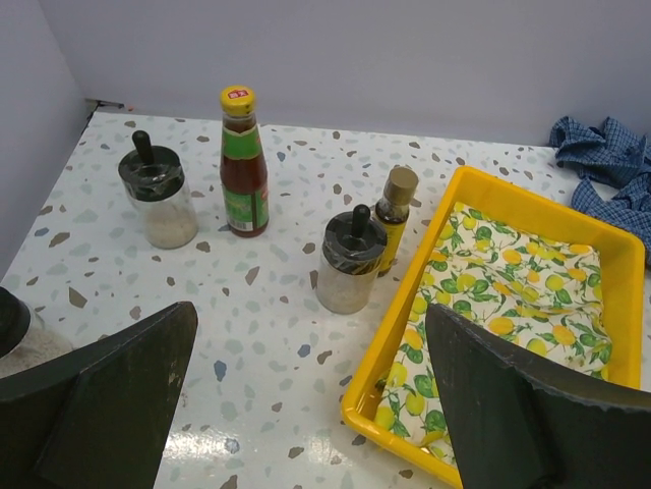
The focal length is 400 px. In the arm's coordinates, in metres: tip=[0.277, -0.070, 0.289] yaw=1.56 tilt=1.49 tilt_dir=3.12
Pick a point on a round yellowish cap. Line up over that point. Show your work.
Round yellowish cap: pixel (238, 97)
Spot straight below the gripper: (294, 454)
Offset right in the image ≈ -0.068 m
Offset up in the image ≈ 0.261 m
Image right, in the arm's axes = (cos(yaw), sin(yaw)) = (cos(1.56), sin(1.56)) = (0.011, 1.000)
Image up, in the arm's axes = (-sin(yaw), cos(yaw)) = (-1.000, 0.011)
Move = offset right * image right + offset up * image up = -0.068 * (0.011, 1.000) + 0.261 * (-1.000, 0.011) = (-0.262, -0.065) m
Goal = tip + move = (0.277, -0.070) + (-0.262, -0.065) = (0.015, -0.135) m
Length of the move = sqrt((-0.262)^2 + (-0.065)^2) = 0.270 m
Lined up to begin with (within 0.02 m)? 0.270 >= 0.02, so no
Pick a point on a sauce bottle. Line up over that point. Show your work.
Sauce bottle: pixel (242, 170)
Spot straight below the gripper: (294, 454)
Offset right in the image ≈ -0.069 m
Offset up in the image ≈ 0.247 m
Image right, in the arm's axes = (cos(yaw), sin(yaw)) = (cos(1.56), sin(1.56)) = (0.011, 1.000)
Image up, in the arm's axes = (-sin(yaw), cos(yaw)) = (-1.000, 0.011)
Move = offset right * image right + offset up * image up = -0.069 * (0.011, 1.000) + 0.247 * (-1.000, 0.011) = (-0.248, -0.066) m
Goal = tip + move = (0.277, -0.070) + (-0.248, -0.066) = (0.029, -0.136) m
Length of the move = sqrt((-0.248)^2 + (-0.066)^2) = 0.257 m
Lined up to begin with (within 0.02 m)? 0.257 >= 0.02, so no
